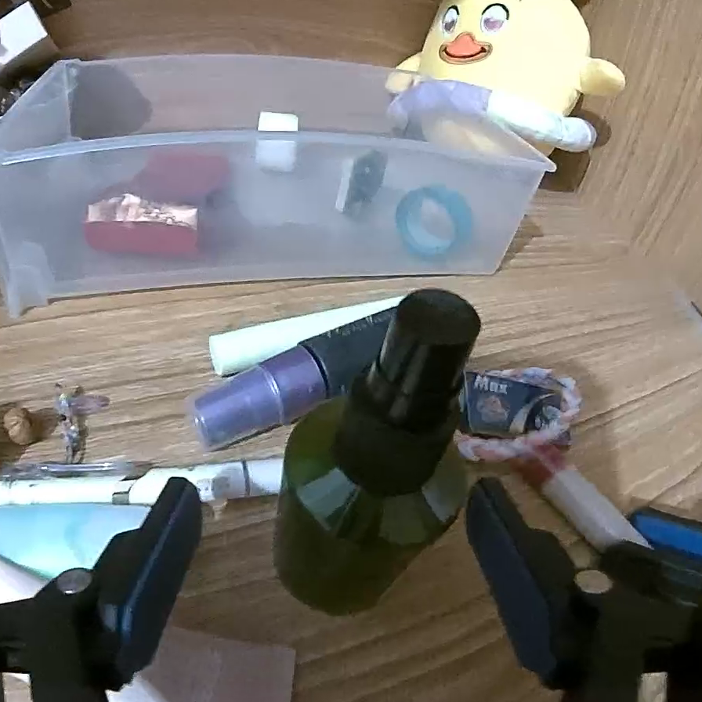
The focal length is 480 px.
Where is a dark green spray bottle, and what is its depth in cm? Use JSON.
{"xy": [374, 515], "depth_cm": 8.9}
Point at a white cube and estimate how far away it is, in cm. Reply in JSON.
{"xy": [276, 150], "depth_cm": 16.8}
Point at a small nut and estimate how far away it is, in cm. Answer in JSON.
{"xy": [22, 423], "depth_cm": 13.7}
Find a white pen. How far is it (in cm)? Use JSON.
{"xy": [147, 483], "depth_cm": 13.2}
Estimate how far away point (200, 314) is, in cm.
20.2
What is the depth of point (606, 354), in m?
0.229
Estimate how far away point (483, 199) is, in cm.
21.3
